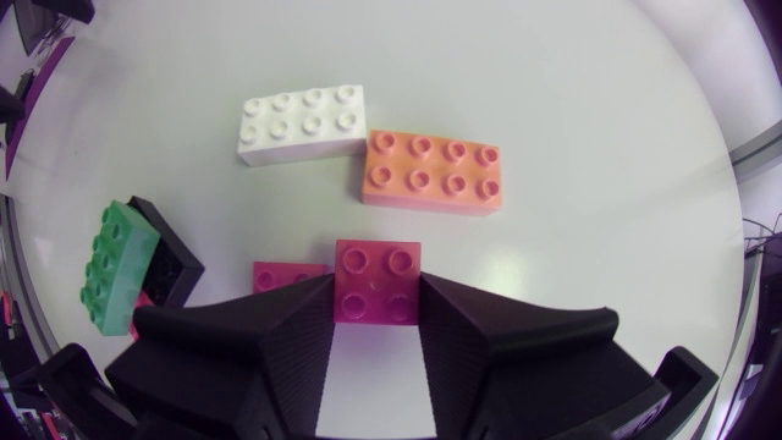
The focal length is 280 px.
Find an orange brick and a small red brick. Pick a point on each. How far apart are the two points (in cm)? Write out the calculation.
Orange brick: at (430, 172), depth ≈ 11.9 cm
Small red brick: at (376, 280), depth ≈ 9.8 cm
Gap in the image plane ≈ 4.7 cm
Depth gap = 11.9 − 9.8 = 2.1 cm
Straight-line distance = √(gap in the image plane² + depth gap²) = √(4.7² + 2.1²) = 5.1 cm
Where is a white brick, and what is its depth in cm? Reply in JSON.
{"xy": [302, 126], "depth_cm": 12.3}
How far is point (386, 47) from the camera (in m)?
0.160
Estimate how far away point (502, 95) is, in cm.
15.4
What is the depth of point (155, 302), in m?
0.099
